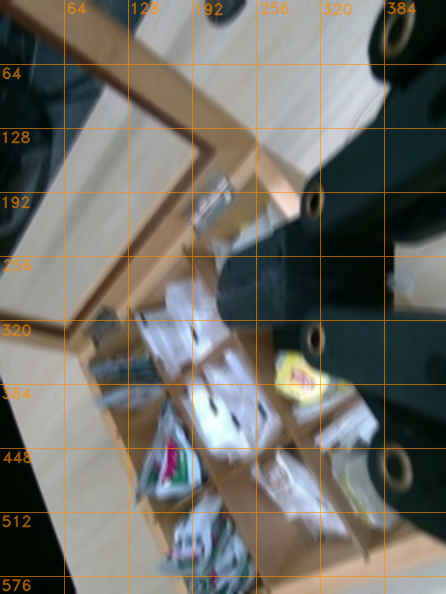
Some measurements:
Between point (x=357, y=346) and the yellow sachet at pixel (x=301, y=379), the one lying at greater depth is the yellow sachet at pixel (x=301, y=379).
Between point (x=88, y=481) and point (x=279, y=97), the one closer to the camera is point (x=279, y=97).
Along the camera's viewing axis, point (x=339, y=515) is 20.0 centimetres out.
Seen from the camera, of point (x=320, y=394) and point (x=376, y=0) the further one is point (x=376, y=0).
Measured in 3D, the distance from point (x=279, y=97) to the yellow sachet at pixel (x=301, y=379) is 22.2 centimetres.
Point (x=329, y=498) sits 20.4 centimetres from the camera.
